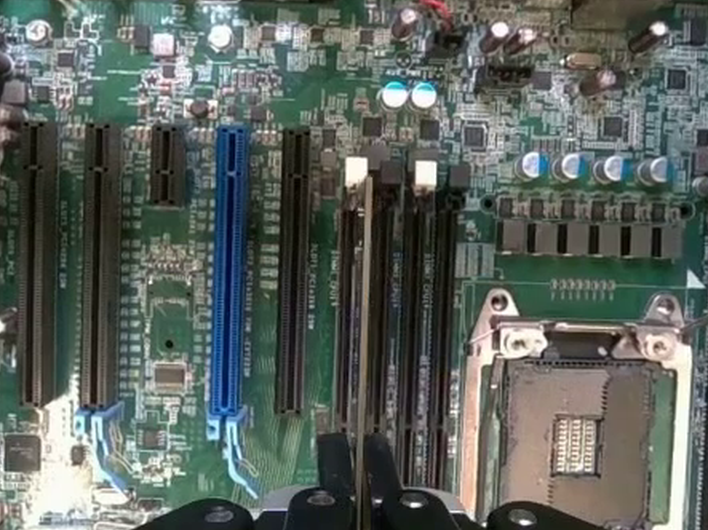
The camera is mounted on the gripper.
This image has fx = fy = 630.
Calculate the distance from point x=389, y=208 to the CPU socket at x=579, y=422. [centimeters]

Approx. 9.5 centimetres

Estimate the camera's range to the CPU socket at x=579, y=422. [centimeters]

Approx. 21.4 centimetres

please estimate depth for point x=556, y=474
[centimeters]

Approx. 21.3 centimetres

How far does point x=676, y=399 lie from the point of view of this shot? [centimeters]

Approx. 21.7 centimetres

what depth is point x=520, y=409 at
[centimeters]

Approx. 21.1 centimetres

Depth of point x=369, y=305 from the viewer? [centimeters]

Approx. 20.3 centimetres

